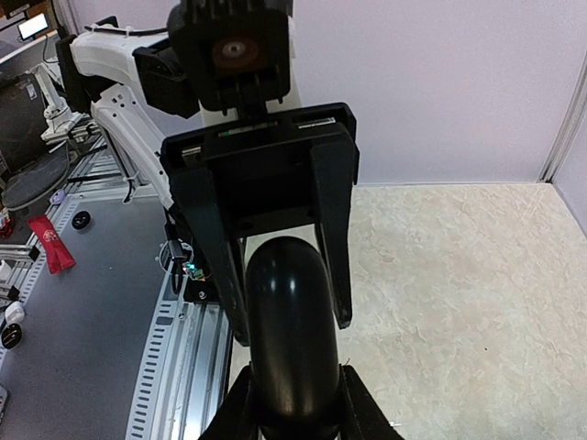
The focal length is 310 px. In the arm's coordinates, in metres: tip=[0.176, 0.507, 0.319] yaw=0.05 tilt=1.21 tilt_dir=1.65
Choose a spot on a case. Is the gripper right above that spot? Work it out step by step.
Case: pixel (293, 339)
Going straight down, the gripper lands at: (298, 380)
Error right in the image ≈ 0.001 m
Error up in the image ≈ 0.004 m
Image right, in the arm's axes = (cos(yaw), sin(yaw)) = (cos(0.05), sin(0.05)) = (0.999, 0.050)
Image up, in the arm's axes = (-sin(yaw), cos(yaw)) = (-0.050, 0.999)
Move = error right × image right + error up × image up = 0.001 × (0.999, 0.050) + 0.004 × (-0.050, 0.999) = (0.001, 0.004) m
New position = tip + move = (0.176, 0.507) + (0.001, 0.004) = (0.177, 0.511) m
Length of the move = √(0.001² + 0.004²) = 0.004 m
Lined up (within 0.02 m)? 0.004 < 0.02, so yes
